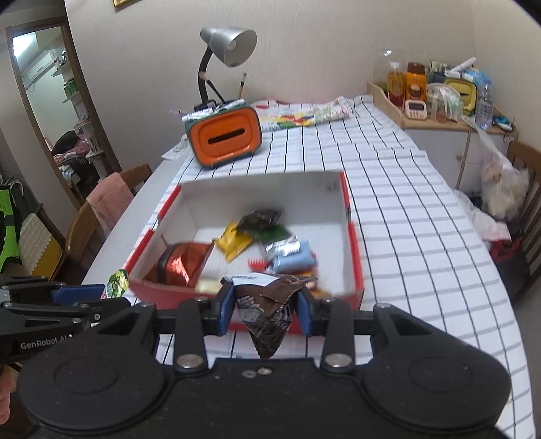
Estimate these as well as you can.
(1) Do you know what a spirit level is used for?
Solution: A spirit level is used to check whether a surface is perfectly horizontal or vertical.
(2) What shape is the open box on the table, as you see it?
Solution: The open box is rectangular.
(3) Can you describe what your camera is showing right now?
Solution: My black gripper is holding a crumpled brown and silvery packet in front of an open red-sided box of packets, on a table with a checked cloth and a desk lamp.
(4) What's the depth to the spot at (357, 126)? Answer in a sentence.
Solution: The depth of the spot at (357, 126) is 71 cm.
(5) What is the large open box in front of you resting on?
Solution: A table with a checked cloth
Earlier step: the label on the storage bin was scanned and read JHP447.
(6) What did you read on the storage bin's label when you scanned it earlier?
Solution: The storage bin's label read JHP447.
